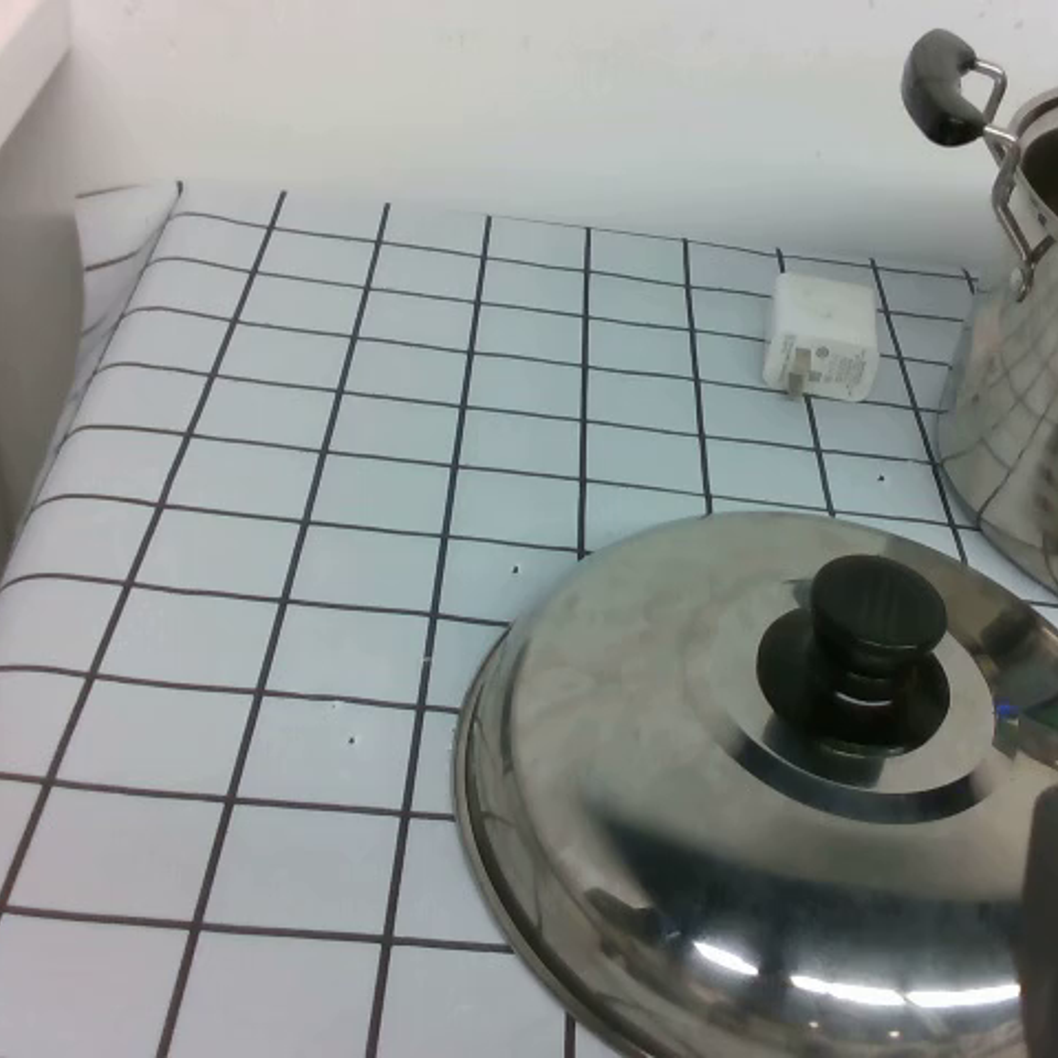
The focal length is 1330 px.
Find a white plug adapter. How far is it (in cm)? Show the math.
Pixel: (825, 338)
Endpoints: (767, 331), (878, 345)
Size in pixels = √((878 − 767)² + (345 − 331)²) = 112 px
Real size ≈ 4.9 cm
Distance from the camera = focal length × real size ÷ size in pixels = 1330 × 4.9 ÷ 112 = 58.2 cm
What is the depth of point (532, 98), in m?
0.652
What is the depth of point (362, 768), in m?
0.388
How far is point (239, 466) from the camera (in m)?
0.493
